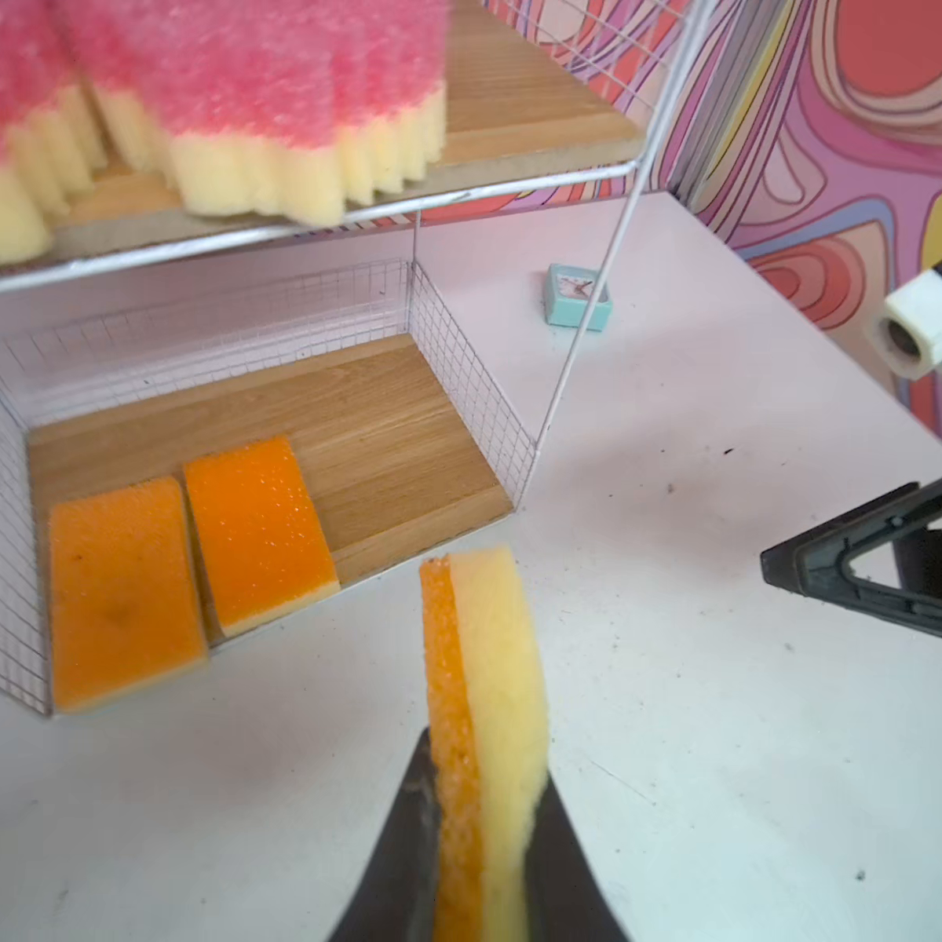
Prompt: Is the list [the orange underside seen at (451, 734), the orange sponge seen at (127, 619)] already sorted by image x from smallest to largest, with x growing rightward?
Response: No

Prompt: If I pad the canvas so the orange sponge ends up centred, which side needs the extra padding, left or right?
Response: Left

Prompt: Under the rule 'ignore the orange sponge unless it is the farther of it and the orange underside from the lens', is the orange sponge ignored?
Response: No

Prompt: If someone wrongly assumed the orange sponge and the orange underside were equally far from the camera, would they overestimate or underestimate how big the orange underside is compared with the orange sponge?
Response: Overestimate

